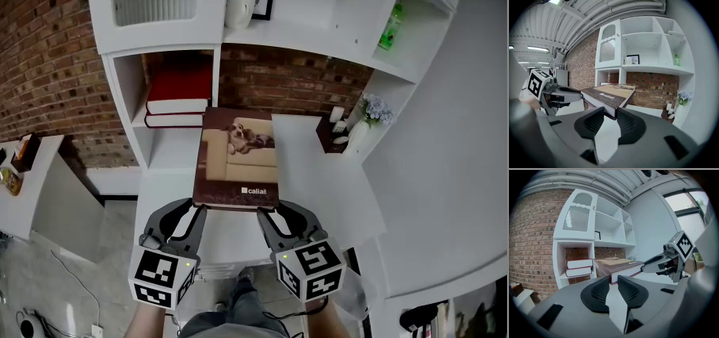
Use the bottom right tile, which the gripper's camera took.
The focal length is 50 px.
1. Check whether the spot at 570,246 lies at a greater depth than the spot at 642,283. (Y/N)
Y
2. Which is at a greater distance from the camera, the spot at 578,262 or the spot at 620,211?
spot at 620,211
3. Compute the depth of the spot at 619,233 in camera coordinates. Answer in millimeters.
686
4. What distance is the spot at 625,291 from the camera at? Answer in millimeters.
80
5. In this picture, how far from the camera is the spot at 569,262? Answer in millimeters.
240
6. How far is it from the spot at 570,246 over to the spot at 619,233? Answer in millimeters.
619
